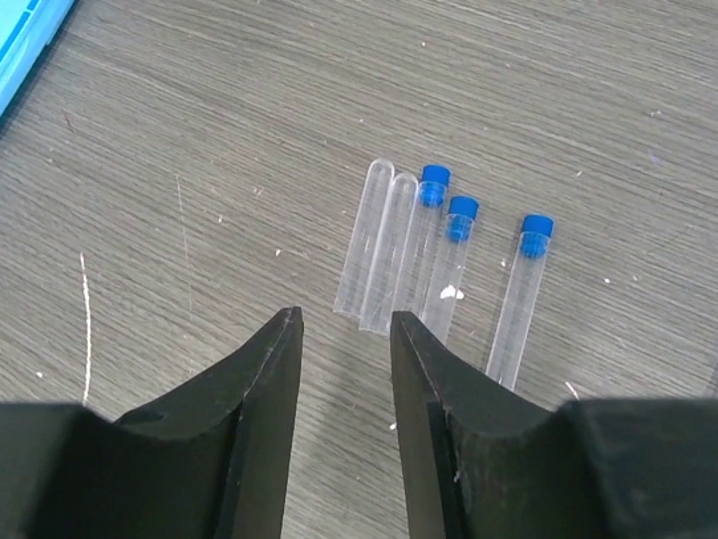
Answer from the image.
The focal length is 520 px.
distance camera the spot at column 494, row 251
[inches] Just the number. 9.3
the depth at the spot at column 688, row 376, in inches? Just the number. 8.5
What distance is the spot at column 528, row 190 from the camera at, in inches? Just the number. 9.5
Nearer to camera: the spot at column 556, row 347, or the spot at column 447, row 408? spot at column 447, row 408
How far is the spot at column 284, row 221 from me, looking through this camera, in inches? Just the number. 9.9
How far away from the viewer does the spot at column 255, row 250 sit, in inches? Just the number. 9.8
